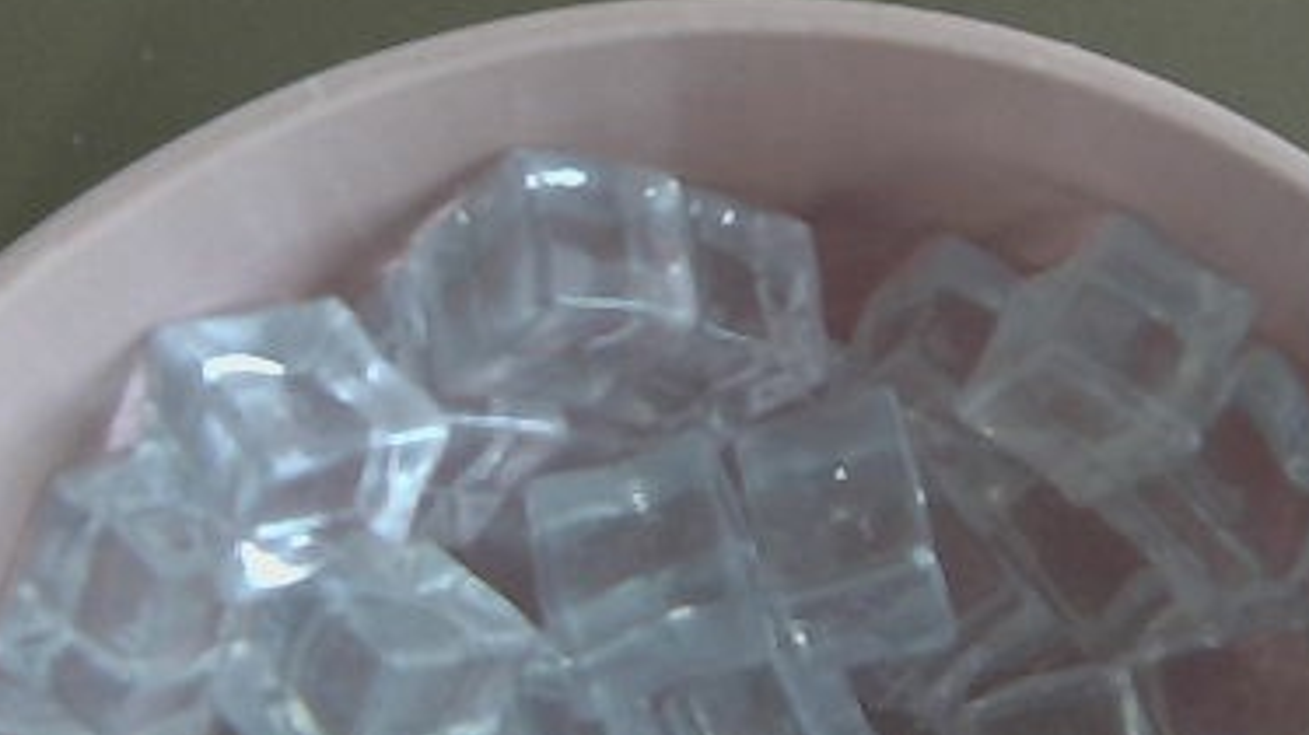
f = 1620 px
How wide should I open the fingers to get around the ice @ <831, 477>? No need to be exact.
0.02 m
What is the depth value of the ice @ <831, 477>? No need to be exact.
0.19 m
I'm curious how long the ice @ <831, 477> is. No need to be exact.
0.03 m
